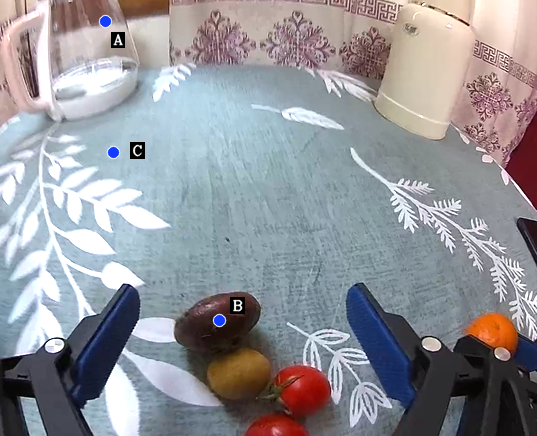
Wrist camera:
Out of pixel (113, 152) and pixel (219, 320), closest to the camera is pixel (219, 320).
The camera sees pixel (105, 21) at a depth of 26.0 cm.
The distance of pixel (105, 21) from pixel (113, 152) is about 21.0 cm.
